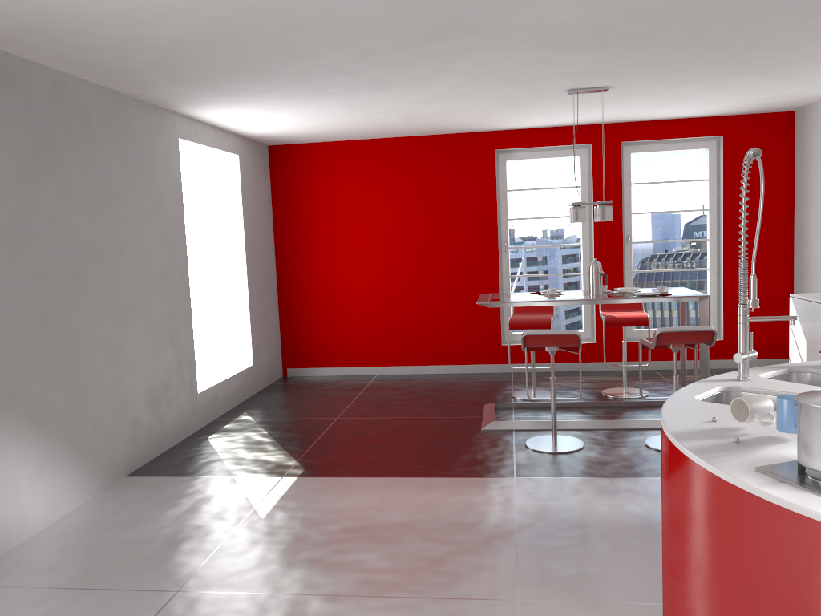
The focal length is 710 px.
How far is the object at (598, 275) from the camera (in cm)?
565.0
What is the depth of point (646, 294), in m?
5.373
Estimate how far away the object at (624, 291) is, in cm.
562.4
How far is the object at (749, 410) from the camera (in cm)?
221.1
